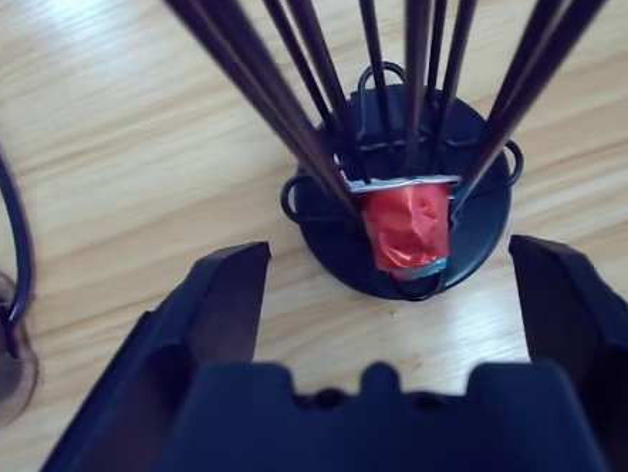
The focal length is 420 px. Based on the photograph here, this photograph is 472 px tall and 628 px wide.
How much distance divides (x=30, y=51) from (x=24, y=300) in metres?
0.145

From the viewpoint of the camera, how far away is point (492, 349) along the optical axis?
0.200 metres

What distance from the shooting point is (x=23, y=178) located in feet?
0.876

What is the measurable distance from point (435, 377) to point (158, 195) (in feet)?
0.584

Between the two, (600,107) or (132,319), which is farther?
(132,319)

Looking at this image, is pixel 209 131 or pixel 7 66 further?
pixel 7 66

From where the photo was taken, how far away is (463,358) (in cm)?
20.3

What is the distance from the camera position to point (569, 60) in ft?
0.685

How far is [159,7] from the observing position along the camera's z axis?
0.262m

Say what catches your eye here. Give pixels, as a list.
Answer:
- capsule rack [402,209]

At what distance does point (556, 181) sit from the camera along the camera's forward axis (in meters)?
0.203

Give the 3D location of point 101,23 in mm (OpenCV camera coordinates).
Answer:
(-120, -121, 269)

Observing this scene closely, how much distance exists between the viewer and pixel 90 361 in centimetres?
24.4

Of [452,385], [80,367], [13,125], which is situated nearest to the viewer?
[452,385]

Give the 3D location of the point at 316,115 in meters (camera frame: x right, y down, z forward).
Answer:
(0.002, -0.064, 0.234)

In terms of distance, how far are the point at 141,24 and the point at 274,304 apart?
0.580 ft

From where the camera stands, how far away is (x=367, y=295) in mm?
217

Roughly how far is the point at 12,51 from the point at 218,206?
160mm
